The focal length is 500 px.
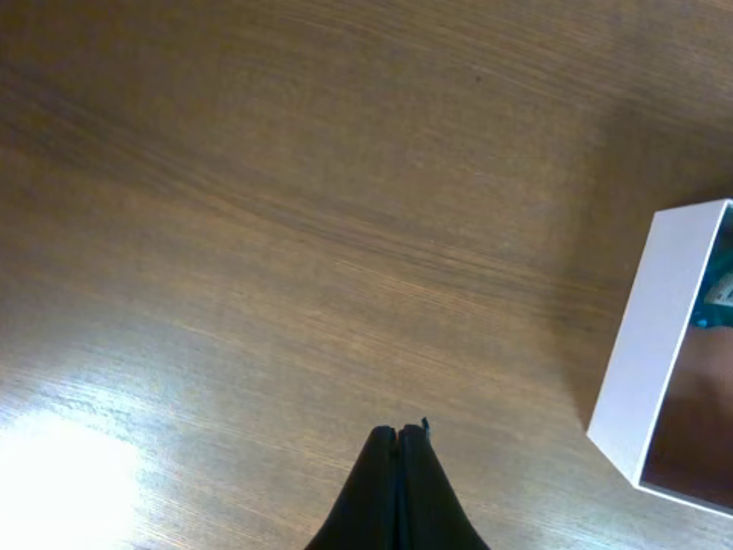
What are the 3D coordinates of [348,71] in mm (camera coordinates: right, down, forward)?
(-14, -166, 406)

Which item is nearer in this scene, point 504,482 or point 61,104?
point 504,482

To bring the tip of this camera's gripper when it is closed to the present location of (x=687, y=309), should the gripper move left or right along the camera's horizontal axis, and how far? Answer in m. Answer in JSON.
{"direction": "right", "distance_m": 0.191}

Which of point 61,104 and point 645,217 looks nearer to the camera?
point 645,217

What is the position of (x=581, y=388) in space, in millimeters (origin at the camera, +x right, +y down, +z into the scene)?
(175, 92, 390)

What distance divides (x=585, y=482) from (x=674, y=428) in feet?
0.275

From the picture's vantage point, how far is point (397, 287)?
1.331 ft

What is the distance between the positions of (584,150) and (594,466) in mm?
257

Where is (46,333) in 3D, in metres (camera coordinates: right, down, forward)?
(-0.274, 0.051, 0.444)

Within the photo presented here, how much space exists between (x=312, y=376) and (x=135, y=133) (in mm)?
252

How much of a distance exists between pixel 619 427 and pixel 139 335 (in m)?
0.385

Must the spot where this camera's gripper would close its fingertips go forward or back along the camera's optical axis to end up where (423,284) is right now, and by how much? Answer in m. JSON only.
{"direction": "forward", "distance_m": 0.308}

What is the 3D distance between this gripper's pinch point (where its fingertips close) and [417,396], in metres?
0.320

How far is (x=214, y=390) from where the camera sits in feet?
1.402

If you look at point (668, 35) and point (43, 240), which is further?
point (43, 240)

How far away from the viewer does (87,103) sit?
0.433 meters

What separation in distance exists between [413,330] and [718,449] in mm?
266

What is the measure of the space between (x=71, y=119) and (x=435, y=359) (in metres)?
0.367

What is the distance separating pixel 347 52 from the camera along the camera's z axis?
0.405 meters

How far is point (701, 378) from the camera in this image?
1.240 feet

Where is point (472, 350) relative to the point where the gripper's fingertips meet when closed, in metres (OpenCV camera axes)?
(0.081, 0.028, 0.305)

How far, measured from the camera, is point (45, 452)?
1.469 feet

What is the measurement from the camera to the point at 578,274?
0.387 meters

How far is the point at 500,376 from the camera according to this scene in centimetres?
39.8

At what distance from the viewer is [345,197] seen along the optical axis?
40.9 centimetres
